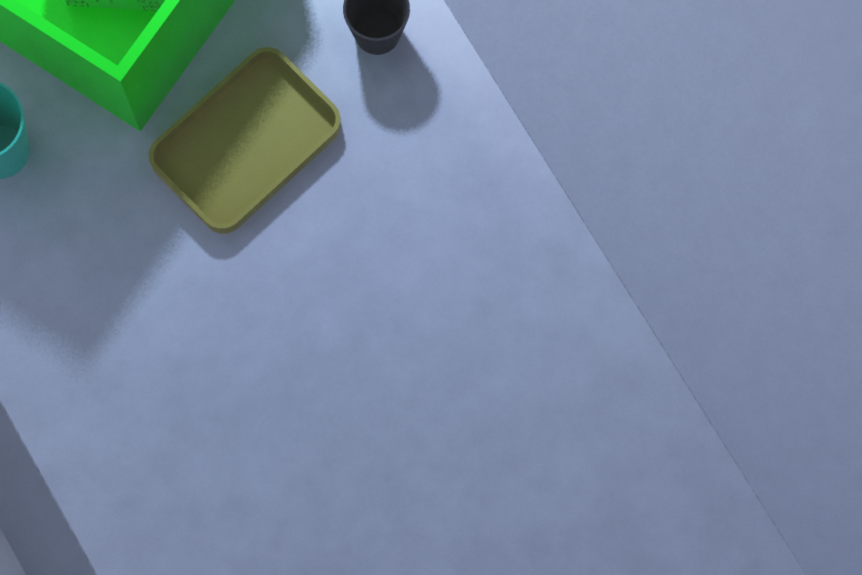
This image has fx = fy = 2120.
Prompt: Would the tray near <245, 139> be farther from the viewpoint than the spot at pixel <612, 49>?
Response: no

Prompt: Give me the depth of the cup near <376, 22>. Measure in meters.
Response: 2.39

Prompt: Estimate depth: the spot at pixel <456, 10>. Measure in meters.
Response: 3.40

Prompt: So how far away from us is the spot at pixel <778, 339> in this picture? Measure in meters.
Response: 3.28

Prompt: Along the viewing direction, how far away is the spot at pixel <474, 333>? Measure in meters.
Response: 2.31

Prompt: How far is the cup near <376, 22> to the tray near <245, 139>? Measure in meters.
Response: 0.20

